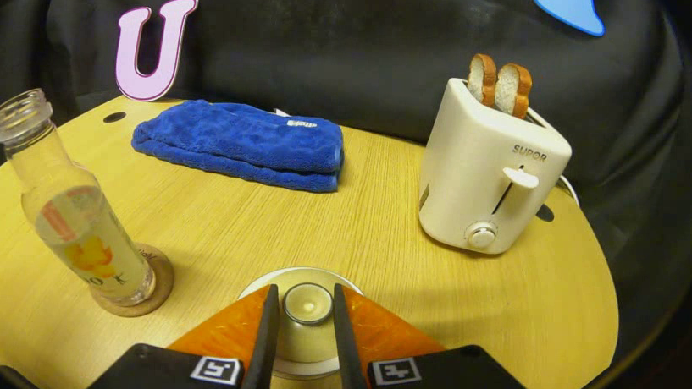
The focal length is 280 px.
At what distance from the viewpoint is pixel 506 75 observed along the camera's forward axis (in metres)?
0.281

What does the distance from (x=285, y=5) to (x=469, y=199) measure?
0.455 m

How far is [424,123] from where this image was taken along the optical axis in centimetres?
46.5

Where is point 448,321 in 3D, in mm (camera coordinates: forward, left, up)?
(218, -99, -136)

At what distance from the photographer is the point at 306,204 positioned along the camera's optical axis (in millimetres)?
322

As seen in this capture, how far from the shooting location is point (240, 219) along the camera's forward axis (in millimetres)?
284

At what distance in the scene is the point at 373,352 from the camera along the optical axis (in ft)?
0.284

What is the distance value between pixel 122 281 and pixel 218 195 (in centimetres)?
18.0

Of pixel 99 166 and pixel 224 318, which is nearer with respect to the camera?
pixel 224 318

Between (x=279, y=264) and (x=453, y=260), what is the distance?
18.6 cm

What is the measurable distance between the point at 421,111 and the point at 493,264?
12.35 inches

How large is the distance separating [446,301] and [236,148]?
12.85 inches

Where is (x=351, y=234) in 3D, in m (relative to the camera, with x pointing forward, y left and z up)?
(0.294, -0.006, -0.050)

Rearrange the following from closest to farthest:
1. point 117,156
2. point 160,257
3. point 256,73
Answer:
point 160,257 < point 117,156 < point 256,73

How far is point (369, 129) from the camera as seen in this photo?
1.660 feet

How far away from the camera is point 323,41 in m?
0.406

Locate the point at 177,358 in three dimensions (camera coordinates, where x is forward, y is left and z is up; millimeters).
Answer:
(61, 52, -64)

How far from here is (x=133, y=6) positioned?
0.315 metres

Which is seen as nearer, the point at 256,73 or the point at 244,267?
the point at 244,267

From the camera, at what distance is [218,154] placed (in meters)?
0.338

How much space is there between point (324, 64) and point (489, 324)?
0.501 metres

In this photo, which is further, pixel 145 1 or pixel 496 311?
pixel 145 1

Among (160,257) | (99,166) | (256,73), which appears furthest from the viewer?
(256,73)
